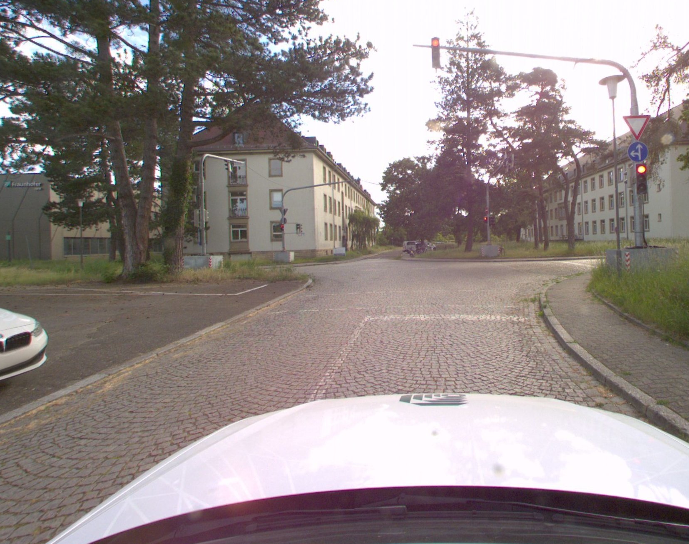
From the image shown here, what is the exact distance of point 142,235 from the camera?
18.7m

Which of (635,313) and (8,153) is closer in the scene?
(635,313)

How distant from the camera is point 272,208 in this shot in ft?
152

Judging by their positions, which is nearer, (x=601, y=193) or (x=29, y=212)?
(x=29, y=212)

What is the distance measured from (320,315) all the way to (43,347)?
456cm

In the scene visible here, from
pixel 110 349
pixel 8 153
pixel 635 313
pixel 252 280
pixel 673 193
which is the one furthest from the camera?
pixel 673 193

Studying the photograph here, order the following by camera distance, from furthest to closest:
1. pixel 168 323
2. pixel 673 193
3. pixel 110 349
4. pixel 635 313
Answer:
1. pixel 673 193
2. pixel 168 323
3. pixel 110 349
4. pixel 635 313

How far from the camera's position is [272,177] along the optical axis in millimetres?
46165

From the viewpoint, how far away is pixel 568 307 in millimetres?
7795

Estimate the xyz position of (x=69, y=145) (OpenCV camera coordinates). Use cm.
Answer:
(-834, -397, 1444)

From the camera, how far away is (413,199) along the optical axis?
49818 mm

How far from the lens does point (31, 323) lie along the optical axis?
18.9 feet

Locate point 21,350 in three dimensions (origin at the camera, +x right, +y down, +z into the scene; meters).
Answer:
(-3.47, 0.83, 5.40)

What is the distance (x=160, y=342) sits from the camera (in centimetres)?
776

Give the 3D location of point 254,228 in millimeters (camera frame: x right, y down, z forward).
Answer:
(-9321, -4721, 46909)

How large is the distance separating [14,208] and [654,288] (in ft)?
199

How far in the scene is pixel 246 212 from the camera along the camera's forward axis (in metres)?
52.9

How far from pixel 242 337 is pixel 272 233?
39875 mm

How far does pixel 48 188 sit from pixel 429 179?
136ft

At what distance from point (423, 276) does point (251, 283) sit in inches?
275

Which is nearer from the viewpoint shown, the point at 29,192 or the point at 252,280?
the point at 252,280

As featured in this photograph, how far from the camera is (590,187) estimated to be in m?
59.0

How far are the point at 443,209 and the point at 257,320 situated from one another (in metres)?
29.5
